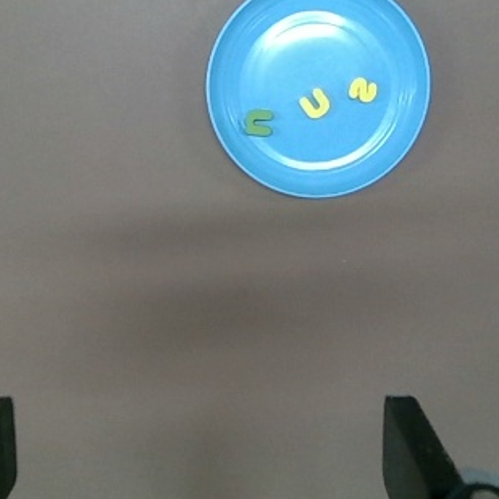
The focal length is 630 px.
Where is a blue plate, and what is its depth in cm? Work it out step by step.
Position in the image: (320, 65)
Endpoints: (207, 85), (428, 85)
Span in the image = 428 - 207 = 221 px
Physical span ~ 19.6 cm
Depth = focal length * physical span / span in the image = 630 * 19.6 / 221 = 55.9 cm
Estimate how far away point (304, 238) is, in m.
0.599
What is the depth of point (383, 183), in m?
0.590
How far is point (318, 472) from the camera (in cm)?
64.2
